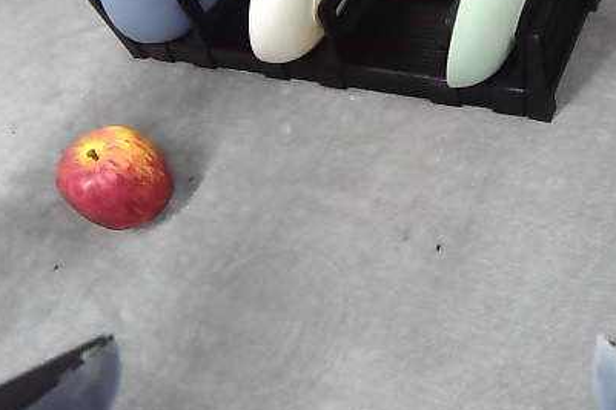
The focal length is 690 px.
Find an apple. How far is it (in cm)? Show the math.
Location: (112, 172)
Edges: (77, 140), (155, 217)
Size in pixels = sqrt((155 - 77)^2 + (217 - 140)^2) = 110 px
Actual size ≈ 7.7 cm
Depth = focal length * actual size / size in pixels = 690 * 7.7 / 110 = 48.3 cm
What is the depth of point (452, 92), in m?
0.489
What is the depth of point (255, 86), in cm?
57.6
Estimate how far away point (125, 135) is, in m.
0.500
